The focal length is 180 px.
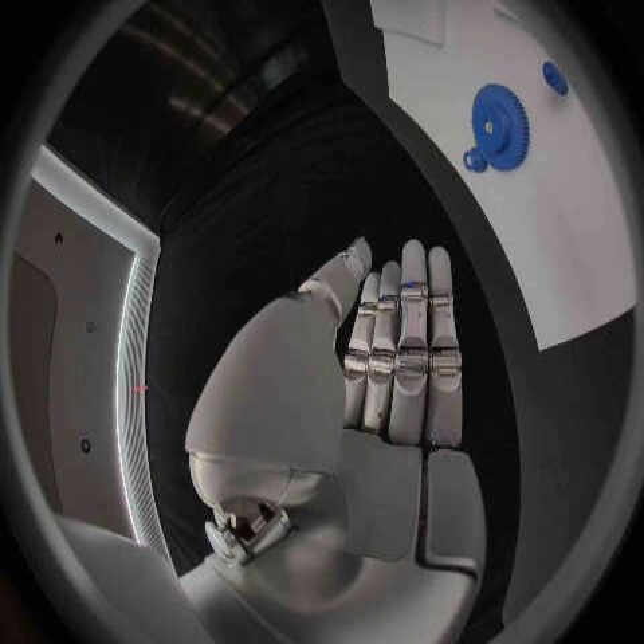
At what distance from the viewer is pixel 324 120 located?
81.1cm

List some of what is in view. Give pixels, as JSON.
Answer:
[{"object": "gear", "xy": [501, 125]}]

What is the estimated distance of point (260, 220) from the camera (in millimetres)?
801

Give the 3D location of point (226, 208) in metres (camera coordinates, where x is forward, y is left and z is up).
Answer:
(0.923, 0.596, 0.553)

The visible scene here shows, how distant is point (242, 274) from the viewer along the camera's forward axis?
2.537 ft

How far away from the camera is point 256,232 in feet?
2.598

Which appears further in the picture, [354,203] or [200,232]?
[200,232]

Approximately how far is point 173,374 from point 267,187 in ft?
3.288

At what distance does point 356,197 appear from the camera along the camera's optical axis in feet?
2.145

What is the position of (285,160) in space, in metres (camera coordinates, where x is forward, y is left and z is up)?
(0.833, 0.217, 0.714)

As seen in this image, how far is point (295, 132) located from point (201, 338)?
1.085m

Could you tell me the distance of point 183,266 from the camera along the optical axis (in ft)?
3.173

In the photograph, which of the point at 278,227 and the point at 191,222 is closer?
the point at 278,227

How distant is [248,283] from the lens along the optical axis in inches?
29.36

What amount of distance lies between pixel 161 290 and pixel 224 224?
699mm

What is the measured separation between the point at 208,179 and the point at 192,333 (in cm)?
94.4

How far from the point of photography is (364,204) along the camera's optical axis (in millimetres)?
636
